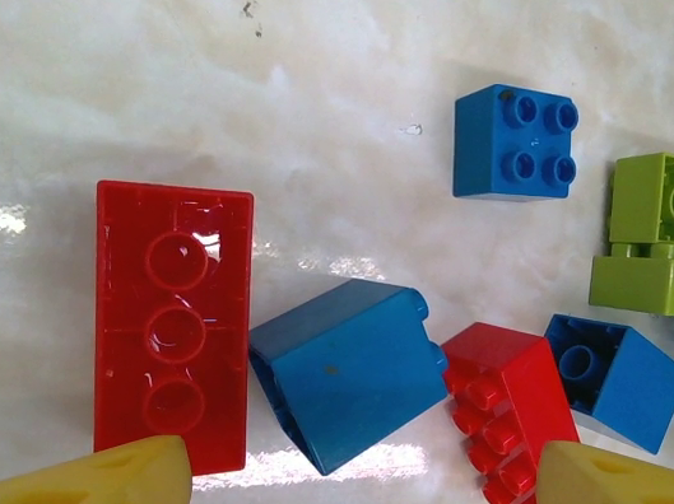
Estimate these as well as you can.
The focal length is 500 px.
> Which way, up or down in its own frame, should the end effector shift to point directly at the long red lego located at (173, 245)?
Up.
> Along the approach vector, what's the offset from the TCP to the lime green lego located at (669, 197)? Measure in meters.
0.104 m.
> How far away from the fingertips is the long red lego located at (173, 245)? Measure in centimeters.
6.0 cm.
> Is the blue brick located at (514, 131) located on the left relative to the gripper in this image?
Nope.
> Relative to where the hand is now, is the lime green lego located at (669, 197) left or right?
Right.
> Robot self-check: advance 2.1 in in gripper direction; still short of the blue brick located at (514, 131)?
Yep.
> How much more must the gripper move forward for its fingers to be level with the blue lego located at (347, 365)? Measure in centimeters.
2.7 cm.
